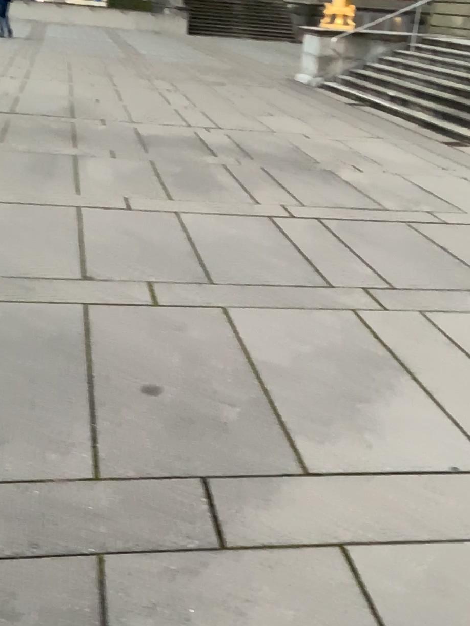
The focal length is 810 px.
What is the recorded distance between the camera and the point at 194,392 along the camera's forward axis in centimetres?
341

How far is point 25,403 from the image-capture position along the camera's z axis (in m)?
3.17

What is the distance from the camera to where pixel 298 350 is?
394cm

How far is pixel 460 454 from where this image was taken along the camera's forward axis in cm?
313

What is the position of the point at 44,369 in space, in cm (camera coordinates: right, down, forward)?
(-82, 24, 348)

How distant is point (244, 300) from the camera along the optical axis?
14.8 feet

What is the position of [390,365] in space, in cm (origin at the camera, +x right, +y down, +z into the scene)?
(74, 25, 386)

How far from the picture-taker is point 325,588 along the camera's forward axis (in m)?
2.31

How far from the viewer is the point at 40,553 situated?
2.33 metres

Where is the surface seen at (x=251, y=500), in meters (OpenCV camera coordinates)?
(0.06, 0.63, 2.71)

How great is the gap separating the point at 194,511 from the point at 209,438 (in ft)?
1.59

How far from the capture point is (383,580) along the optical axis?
2368 mm

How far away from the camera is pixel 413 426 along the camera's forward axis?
10.8 ft
